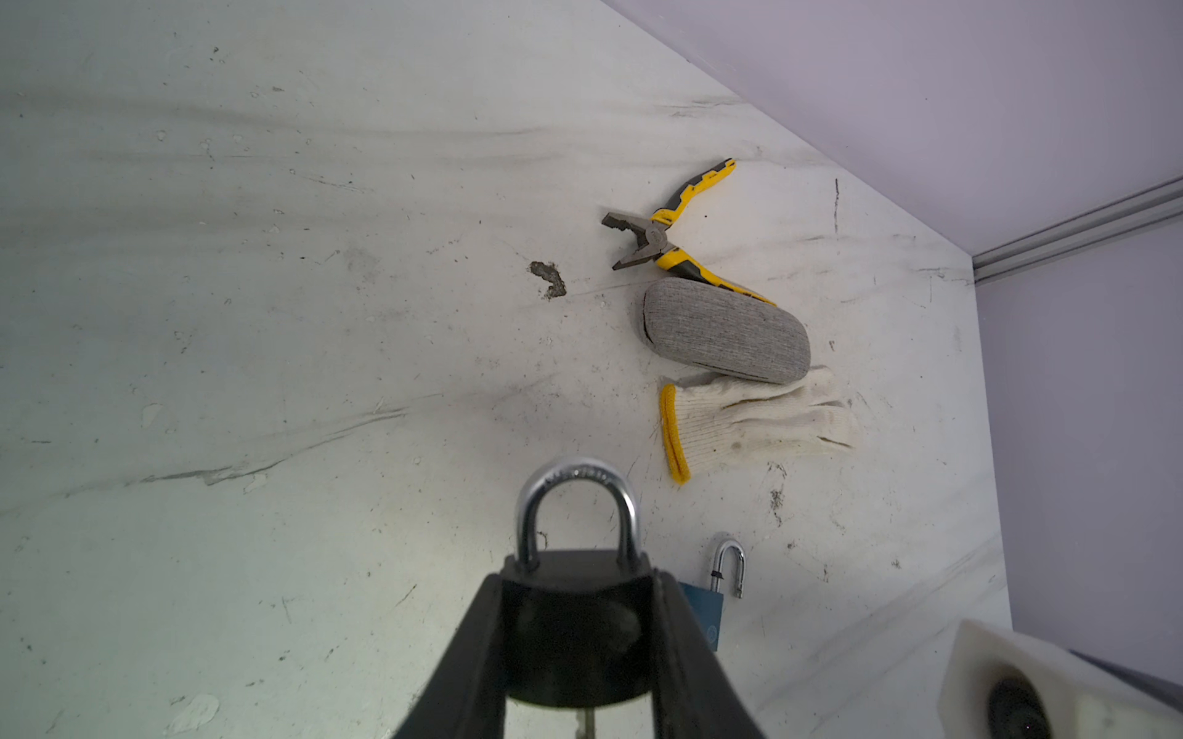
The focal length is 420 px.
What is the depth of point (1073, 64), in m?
0.381
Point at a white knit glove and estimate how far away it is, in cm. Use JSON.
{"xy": [733, 419], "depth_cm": 32.9}
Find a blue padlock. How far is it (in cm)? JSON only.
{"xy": [704, 598], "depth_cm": 28.5}
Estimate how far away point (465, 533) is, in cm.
24.6
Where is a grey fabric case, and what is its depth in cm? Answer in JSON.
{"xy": [708, 327], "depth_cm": 30.9}
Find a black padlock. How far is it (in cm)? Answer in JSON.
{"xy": [577, 596], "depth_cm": 8.1}
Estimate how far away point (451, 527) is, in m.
0.244
